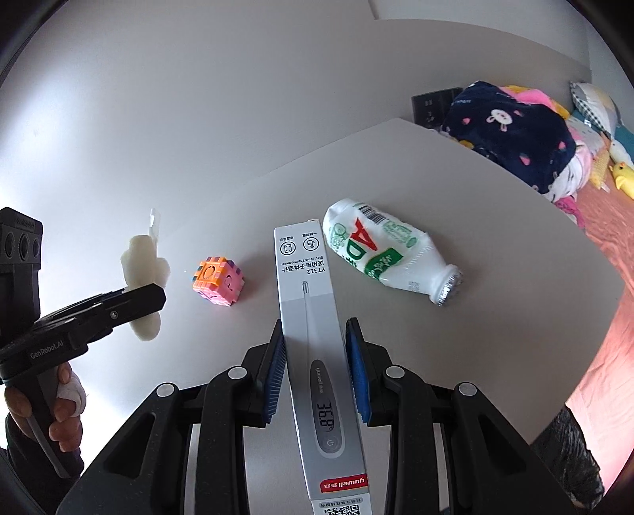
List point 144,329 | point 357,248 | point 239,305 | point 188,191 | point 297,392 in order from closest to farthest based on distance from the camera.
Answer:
point 297,392 → point 144,329 → point 357,248 → point 239,305 → point 188,191

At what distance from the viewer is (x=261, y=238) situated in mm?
304

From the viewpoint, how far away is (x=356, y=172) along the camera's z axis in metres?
0.33

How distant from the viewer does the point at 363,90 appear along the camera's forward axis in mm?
352

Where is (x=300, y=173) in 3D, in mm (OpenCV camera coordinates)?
(-29, -150, 372)

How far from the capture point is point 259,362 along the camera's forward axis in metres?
0.09

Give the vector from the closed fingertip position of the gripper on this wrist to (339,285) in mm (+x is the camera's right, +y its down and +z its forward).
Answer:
(19, -19, 99)

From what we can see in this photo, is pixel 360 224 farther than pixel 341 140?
No

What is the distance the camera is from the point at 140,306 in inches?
4.90

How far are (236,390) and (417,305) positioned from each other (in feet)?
0.54

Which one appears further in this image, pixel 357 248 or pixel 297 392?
pixel 357 248

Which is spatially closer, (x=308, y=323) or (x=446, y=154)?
(x=308, y=323)

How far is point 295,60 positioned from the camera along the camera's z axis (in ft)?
0.92

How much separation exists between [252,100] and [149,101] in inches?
6.57

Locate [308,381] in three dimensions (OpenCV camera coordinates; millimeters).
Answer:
(-4, 49, 96)

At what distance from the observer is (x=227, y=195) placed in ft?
1.33

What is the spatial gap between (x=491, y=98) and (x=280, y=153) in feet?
1.46

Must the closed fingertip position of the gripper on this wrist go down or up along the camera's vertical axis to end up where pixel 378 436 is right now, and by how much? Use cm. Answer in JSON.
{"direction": "down", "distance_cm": 8.6}

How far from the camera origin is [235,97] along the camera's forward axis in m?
0.29

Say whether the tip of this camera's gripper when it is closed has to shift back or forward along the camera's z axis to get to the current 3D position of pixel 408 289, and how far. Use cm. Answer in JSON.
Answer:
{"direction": "forward", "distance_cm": 4.8}

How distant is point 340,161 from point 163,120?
0.29 metres

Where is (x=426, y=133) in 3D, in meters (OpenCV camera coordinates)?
(0.189, -0.233, 0.348)

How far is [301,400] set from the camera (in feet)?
0.30

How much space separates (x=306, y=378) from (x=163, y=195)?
0.41m

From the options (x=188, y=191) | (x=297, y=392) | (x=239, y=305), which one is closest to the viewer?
(x=297, y=392)

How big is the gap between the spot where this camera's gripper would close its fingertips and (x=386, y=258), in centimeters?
9.5

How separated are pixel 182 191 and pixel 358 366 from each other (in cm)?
41.1
